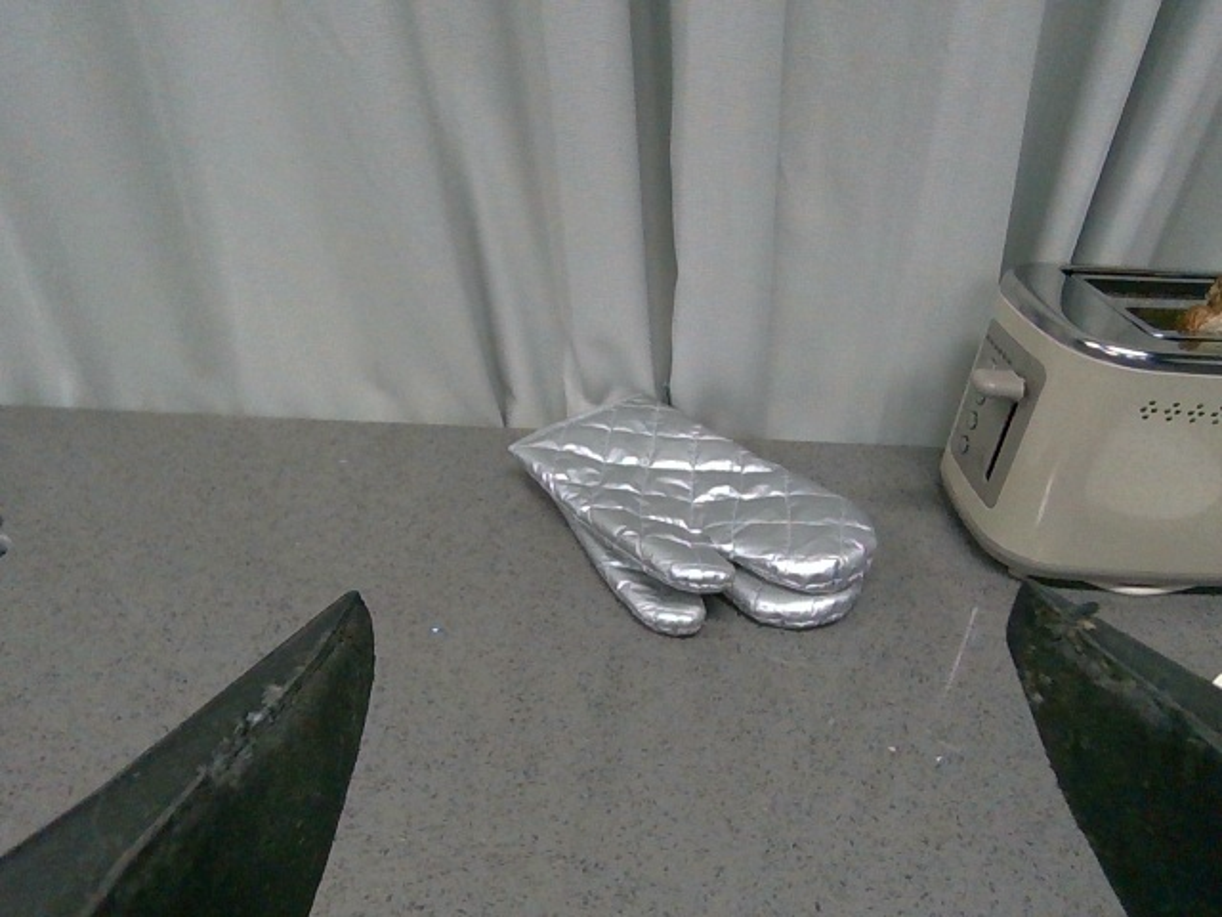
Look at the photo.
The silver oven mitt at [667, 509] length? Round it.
about 0.28 m

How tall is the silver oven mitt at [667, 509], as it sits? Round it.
about 0.05 m

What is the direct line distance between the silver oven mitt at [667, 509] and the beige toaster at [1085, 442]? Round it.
about 0.27 m

